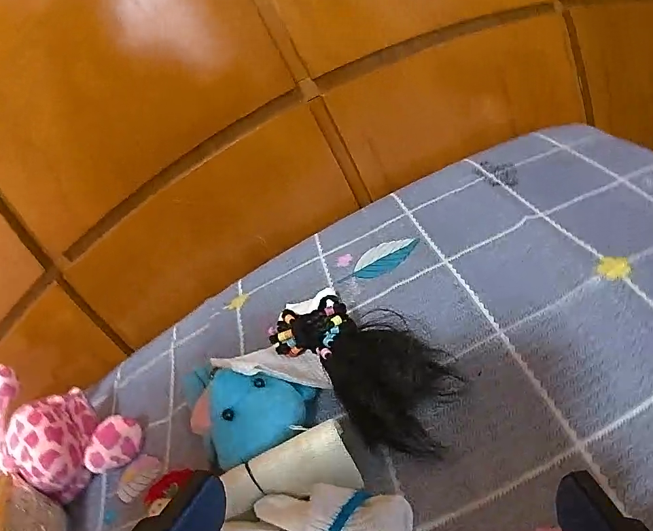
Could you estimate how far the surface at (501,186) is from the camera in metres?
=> 0.406m.
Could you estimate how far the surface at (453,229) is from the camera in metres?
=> 0.383m.
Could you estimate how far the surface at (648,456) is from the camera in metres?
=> 0.149m.
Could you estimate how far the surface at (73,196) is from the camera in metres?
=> 0.437m.
